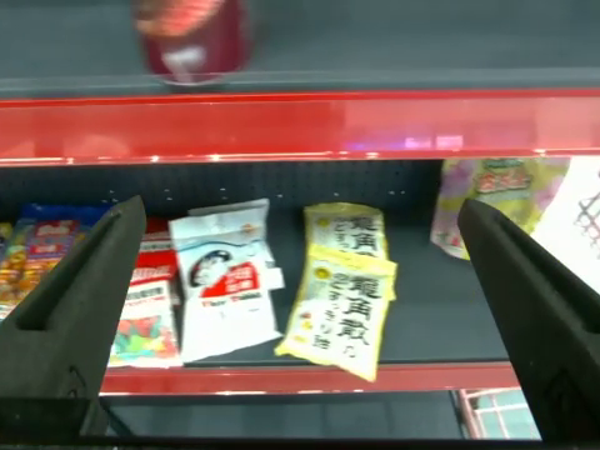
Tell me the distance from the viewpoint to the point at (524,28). About 11.7 in.
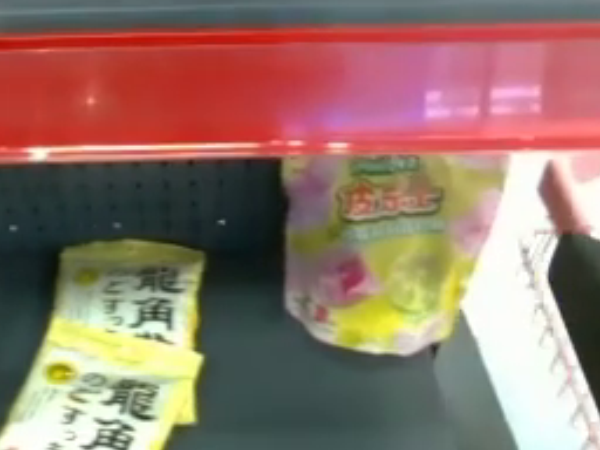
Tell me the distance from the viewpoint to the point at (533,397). About 50.2 in.
